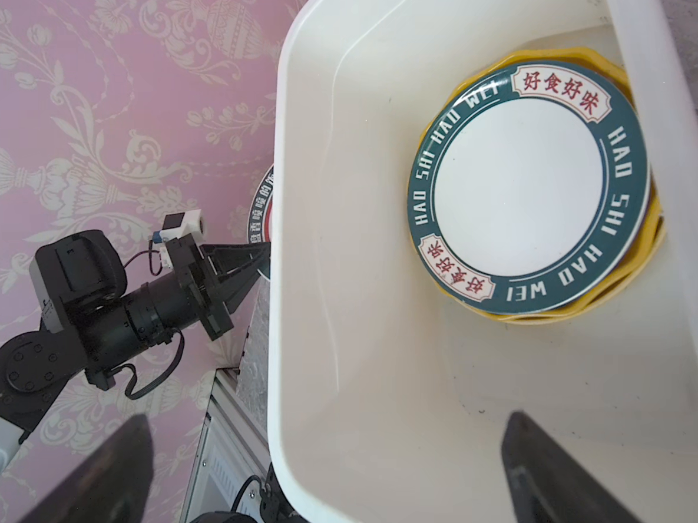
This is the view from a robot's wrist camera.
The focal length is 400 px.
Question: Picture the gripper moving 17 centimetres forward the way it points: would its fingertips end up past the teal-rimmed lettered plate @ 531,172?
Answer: no

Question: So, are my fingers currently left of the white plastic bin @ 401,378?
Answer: yes

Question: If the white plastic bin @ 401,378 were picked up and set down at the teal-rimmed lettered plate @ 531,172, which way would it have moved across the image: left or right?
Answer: right

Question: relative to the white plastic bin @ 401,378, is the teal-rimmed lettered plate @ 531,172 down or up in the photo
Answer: up

